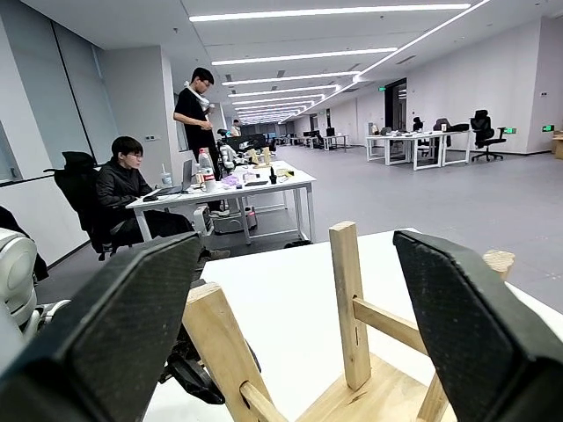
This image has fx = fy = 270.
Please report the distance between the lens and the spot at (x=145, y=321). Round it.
It's roughly 0.07 m from the lens.
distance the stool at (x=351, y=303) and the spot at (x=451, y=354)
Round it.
0.23 m or so.
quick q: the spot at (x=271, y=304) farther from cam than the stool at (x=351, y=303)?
yes
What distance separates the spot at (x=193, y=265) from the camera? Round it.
The camera is 0.09 m from the spot at (x=193, y=265).
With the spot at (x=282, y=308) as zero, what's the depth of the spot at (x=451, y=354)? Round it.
Depth difference is -0.51 m.
